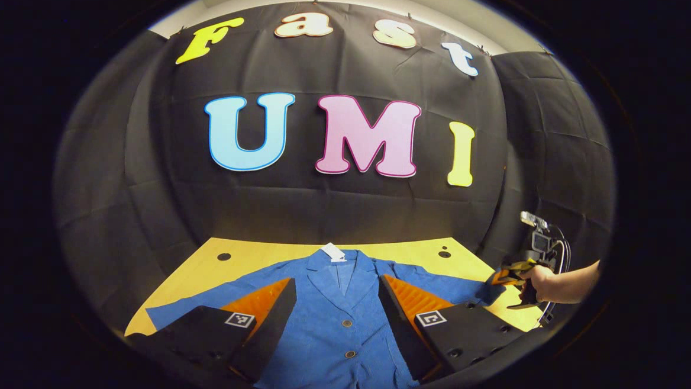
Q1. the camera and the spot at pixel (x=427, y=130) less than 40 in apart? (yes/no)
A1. Yes

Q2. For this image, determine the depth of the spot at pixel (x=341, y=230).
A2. About 29.8 in

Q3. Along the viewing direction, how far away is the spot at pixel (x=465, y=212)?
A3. About 31.9 in

